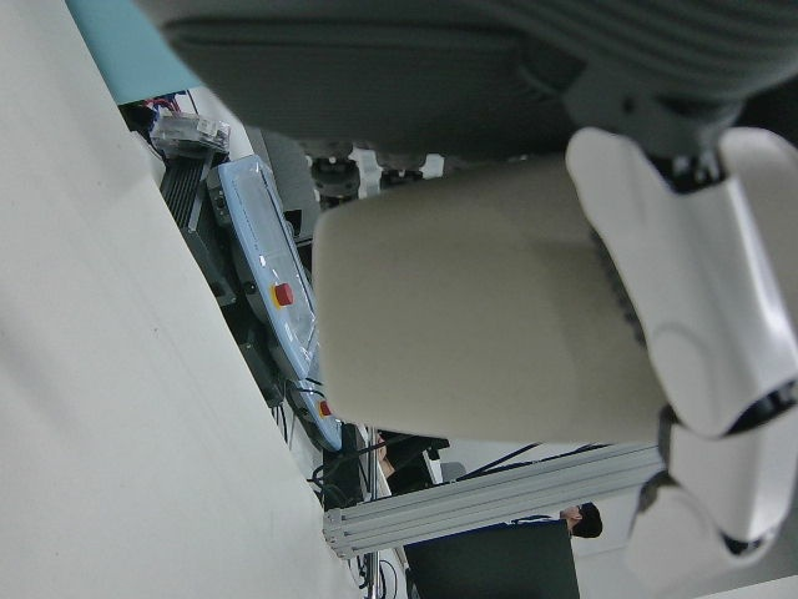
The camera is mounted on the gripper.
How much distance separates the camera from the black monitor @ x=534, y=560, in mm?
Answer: 1114 mm.
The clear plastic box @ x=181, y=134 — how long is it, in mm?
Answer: 97 mm.
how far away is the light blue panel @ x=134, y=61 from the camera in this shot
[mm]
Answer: 486 mm.
